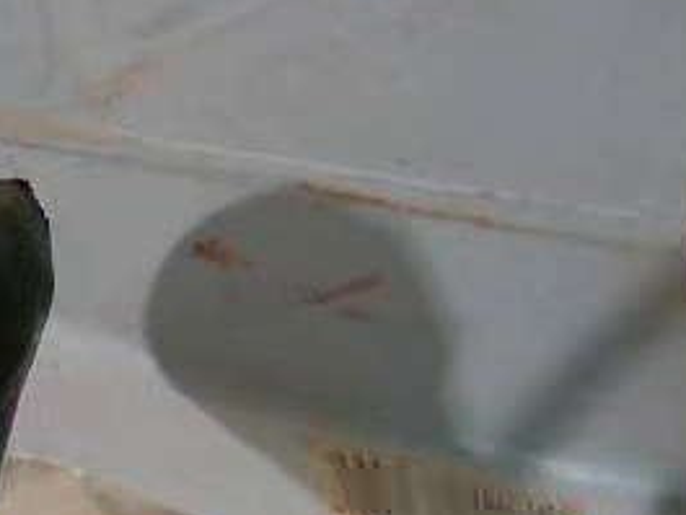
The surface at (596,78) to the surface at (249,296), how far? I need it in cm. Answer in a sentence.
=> From the surface at (596,78) to the surface at (249,296) it is 5.5 cm.
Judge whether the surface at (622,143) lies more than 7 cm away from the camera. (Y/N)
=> Y
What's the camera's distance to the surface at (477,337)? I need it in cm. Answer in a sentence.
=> The camera is separated from the surface at (477,337) by 12.0 cm.
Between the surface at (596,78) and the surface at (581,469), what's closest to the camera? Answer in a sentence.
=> For the surface at (596,78) versus the surface at (581,469), closer to the camera is the surface at (581,469).
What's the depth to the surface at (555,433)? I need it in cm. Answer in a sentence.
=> Measured from the camera, the surface at (555,433) is 11.1 cm away.
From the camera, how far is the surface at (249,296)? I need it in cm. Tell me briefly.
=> The depth of the surface at (249,296) is 12.9 cm.
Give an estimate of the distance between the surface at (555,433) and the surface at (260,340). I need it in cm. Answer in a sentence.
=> Going straight from the surface at (555,433) to the surface at (260,340) covers 3.5 cm.
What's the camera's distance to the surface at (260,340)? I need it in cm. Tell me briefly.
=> The depth of the surface at (260,340) is 12.4 cm.
